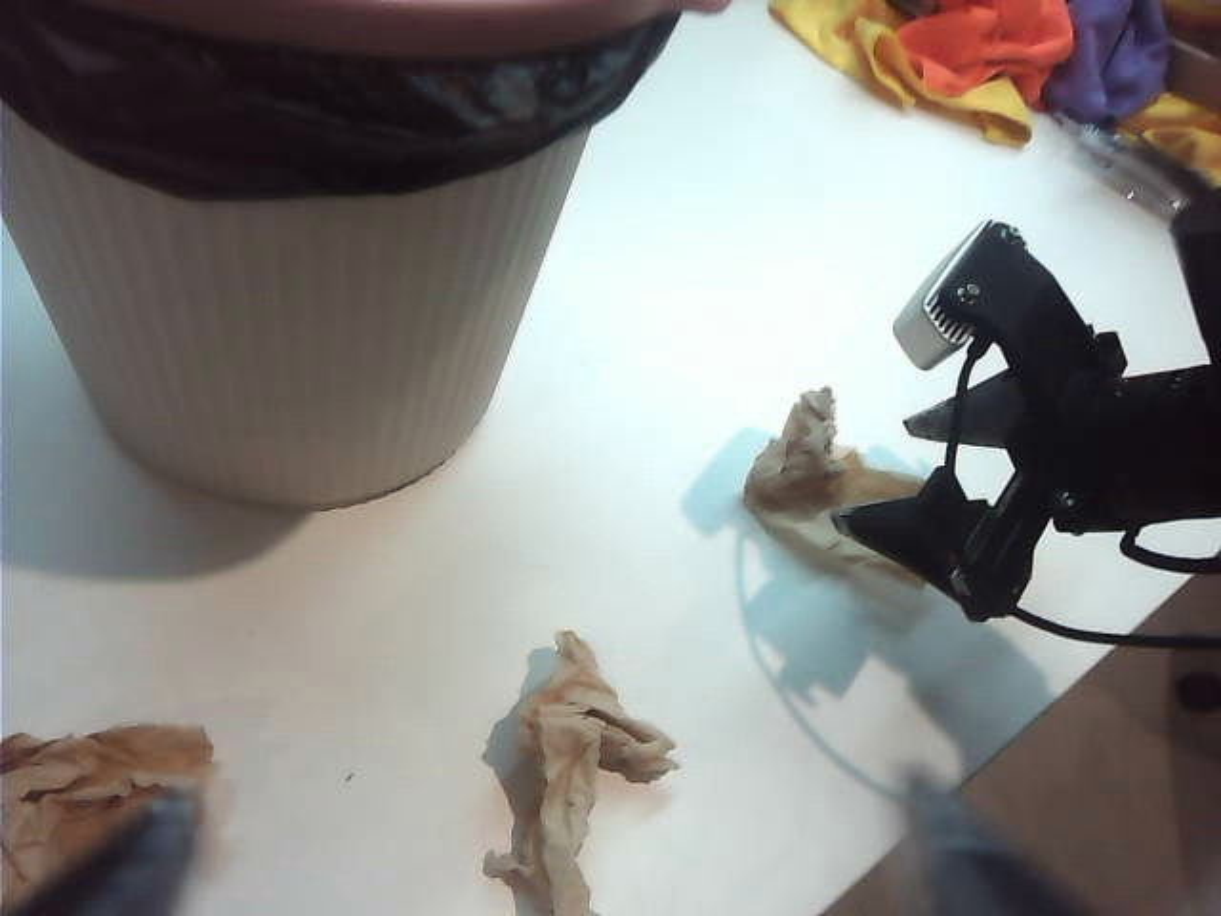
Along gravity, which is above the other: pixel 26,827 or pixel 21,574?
Pixel 26,827.
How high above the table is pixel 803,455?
1.3 inches.
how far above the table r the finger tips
10.3 inches.
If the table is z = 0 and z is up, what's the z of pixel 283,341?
5.0 inches.
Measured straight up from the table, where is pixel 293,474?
1.3 inches.
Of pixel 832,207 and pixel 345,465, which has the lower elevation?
Pixel 832,207.
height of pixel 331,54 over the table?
9.7 inches.
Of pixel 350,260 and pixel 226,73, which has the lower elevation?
Pixel 350,260.
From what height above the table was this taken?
14.1 inches.
